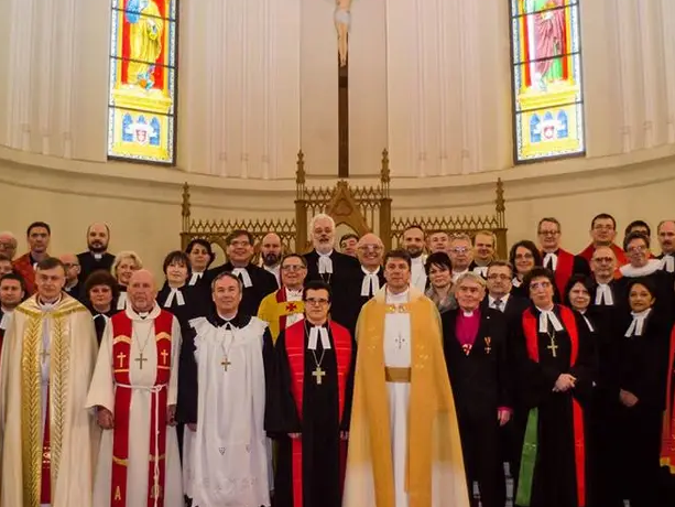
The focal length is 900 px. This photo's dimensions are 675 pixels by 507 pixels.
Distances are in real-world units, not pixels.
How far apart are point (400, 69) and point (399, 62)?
0.38 ft

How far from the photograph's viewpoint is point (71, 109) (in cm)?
1239

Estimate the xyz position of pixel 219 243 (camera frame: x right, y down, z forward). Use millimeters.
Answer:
(-1550, -137, 11903)

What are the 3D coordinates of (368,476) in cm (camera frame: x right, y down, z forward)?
(20, 141, 571)

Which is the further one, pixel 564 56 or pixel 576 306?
pixel 564 56

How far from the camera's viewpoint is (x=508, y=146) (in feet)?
43.3

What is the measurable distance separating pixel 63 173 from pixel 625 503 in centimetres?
852

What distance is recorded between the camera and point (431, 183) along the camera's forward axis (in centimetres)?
1318

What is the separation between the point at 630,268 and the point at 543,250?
1.14 metres

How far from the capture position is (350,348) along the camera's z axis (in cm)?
593

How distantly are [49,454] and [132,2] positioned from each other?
29.5ft

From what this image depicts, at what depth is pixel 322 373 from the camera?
5.80m

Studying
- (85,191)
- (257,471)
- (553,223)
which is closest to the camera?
(257,471)

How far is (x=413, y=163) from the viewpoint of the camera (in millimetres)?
13382

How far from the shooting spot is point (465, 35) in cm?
1337

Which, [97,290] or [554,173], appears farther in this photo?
[554,173]

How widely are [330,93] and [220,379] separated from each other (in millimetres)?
8485

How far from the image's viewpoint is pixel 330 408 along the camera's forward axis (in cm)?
576

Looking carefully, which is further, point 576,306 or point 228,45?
point 228,45

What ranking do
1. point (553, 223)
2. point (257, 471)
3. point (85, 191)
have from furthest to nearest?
point (85, 191) > point (553, 223) > point (257, 471)

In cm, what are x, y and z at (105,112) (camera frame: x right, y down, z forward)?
(-327, -198, 1278)

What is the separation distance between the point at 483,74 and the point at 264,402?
8692mm

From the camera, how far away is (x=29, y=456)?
584cm
